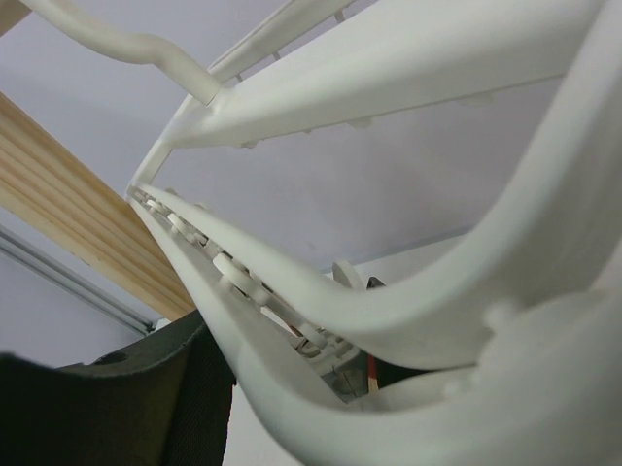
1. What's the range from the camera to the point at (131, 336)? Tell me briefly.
The scene depth at the point at (131, 336) is 909 millimeters.
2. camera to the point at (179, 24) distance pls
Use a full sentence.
Along the camera's viewing axis, the point at (179, 24) is 449 millimeters out.
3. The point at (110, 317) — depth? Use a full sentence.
Seen from the camera, the point at (110, 317) lies at a depth of 869 millimeters.
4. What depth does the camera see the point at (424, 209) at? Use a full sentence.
Seen from the camera, the point at (424, 209) lies at a depth of 644 millimeters.
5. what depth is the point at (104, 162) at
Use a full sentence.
In this image, the depth of the point at (104, 162) is roughly 589 millimeters.
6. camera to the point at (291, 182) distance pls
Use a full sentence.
Along the camera's viewing axis, the point at (291, 182) is 609 millimeters out.
